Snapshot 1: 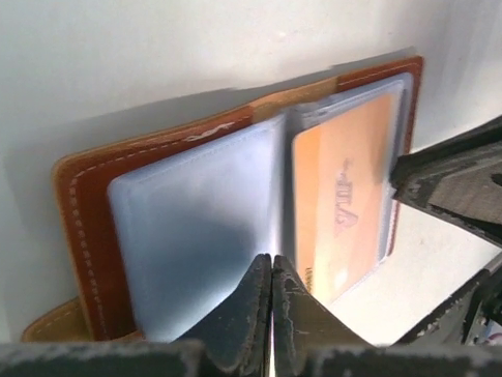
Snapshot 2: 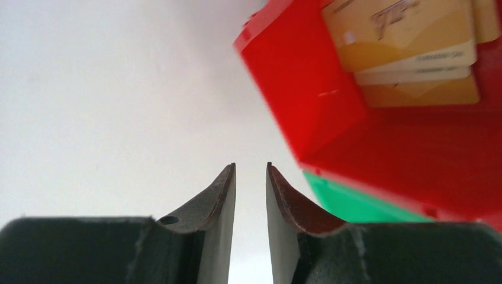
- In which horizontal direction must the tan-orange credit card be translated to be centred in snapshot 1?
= left
